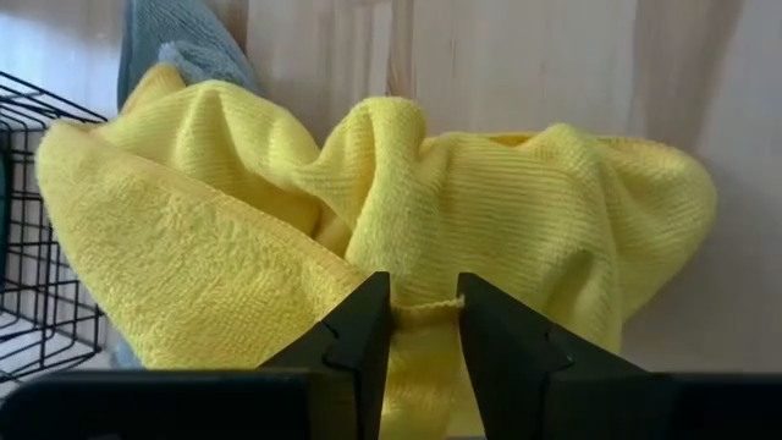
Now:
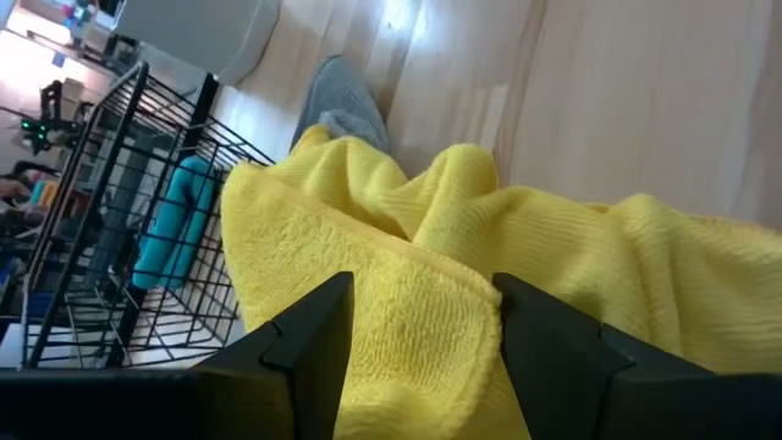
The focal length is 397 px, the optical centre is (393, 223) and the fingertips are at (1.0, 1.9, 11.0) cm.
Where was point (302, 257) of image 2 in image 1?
[197, 259]
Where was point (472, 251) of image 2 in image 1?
[433, 230]
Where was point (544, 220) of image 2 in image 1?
[491, 176]
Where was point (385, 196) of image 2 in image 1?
[303, 172]
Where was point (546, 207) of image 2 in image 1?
[488, 159]
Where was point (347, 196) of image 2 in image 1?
[238, 166]
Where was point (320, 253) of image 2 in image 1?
[224, 254]
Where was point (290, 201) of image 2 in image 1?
[160, 183]
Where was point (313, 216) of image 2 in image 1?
[201, 206]
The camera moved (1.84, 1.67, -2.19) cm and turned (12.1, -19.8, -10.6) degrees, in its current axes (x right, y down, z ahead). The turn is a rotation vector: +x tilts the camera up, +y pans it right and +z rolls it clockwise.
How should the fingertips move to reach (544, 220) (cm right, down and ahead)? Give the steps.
Match in image 1: (491, 176)
Lens distortion: small
Without the rotation = (491, 176) rotated by (-12.1, 19.8, 10.6) degrees = (658, 296)
Shift in x = 658 − 544 = 114 px
Pixels from centre = 658 − 393 = 265 px
Depth = (focal length × move right − pixels from centre × move ahead) / shift = (397 × 1.84 − 265 × (-2.19)) / 114 = (730.48 − (-580.35)) / 114 = 1310.83 / 114 = 11.5 cm
Right of the camera = (x − centre x) × depth / focal length = (544 − 393) × 11.5 / 397 = 4.4 cm
Down from the camera = (y − centre y) × depth / focal length = (220 − 223) × 11.5 / 397 = -0.1 cm
From the fingertips = (right, down, depth) − fingertips = (4.4, -0.1, 11.5) − (1.0, 1.9, 11.0) = (3.4, -2.0, 0.5) cm
Would the fingertips close on that exact spot? maybe
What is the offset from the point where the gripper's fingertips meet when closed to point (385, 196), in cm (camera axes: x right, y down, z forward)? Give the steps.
Match in image 1: (303, 172)
Lens distortion: small
Without the rotation = (303, 172) rotated by (-12.1, 19.8, 10.6) degrees = (445, 254)
Shift in x = 445 − 385 = 60 px
Pixels from centre = 445 − 393 = 52 px
Depth = (focal length × move right − pixels from centre × move ahead) / shift = (397 × 1.84 − 52 × (-2.19)) / 60 = (730.48 − (-113.88)) / 60 = 844.36 / 60 = 14.1 cm
Right of the camera = (x − centre x) × depth / focal length = (385 − 393) × 14.1 / 397 = -0.3 cm
Down from the camera = (y − centre y) × depth / focal length = (196 − 223) × 14.1 / 397 = -1.0 cm
From the fingertips = (right, down, depth) − fingertips = (-0.3, -1.0, 14.1) − (1.0, 1.9, 11.0) = (-1.3, -2.9, 3.1) cm
Would the fingertips close on that exact spot? no
